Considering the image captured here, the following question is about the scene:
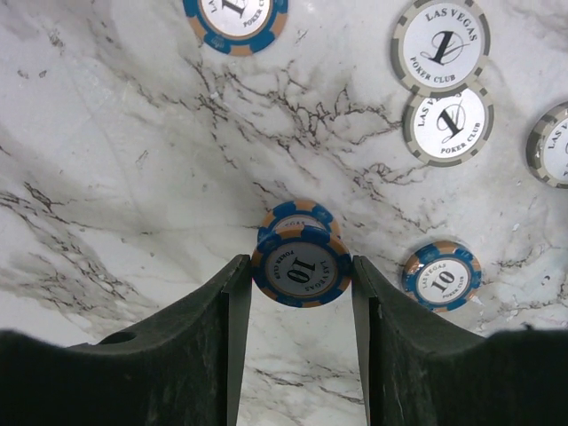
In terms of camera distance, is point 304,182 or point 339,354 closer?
point 304,182

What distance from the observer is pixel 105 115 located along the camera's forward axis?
0.560ft

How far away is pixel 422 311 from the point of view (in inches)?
3.47

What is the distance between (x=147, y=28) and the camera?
0.156m

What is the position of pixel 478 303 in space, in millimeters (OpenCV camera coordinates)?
(108, 50, 204)

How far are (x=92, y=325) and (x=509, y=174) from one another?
0.750ft

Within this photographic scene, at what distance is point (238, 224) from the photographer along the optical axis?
0.620 ft

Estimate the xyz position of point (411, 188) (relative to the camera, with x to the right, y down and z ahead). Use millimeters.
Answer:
(61, -12, 178)

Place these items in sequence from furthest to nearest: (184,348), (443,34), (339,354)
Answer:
1. (339,354)
2. (443,34)
3. (184,348)

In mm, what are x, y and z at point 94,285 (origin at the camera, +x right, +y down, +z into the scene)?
(-97, 37, 206)

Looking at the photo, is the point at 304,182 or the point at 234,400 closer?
the point at 234,400

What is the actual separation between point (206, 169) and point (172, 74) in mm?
41

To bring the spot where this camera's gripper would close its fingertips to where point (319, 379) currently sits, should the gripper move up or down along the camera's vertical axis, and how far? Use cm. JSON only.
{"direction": "down", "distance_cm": 8.0}

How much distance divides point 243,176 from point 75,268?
0.100 m

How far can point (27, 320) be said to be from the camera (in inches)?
8.51

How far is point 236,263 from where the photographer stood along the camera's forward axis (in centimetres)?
13.3

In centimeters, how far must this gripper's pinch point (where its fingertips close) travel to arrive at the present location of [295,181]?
4.6

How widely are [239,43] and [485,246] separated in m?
0.151

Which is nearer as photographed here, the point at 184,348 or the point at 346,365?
the point at 184,348

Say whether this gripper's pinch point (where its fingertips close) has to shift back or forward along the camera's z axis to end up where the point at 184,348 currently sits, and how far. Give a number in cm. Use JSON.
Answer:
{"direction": "back", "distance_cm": 7.7}

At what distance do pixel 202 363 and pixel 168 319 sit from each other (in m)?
0.013

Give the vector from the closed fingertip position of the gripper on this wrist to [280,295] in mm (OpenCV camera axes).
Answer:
(-9, 13, 5)

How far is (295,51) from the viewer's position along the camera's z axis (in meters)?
0.157

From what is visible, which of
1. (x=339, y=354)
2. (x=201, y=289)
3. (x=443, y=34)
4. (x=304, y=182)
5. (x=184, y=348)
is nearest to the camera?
(x=184, y=348)

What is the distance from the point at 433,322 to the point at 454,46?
4.73 inches

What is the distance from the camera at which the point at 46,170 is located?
0.596ft

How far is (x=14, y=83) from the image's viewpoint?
0.548 ft
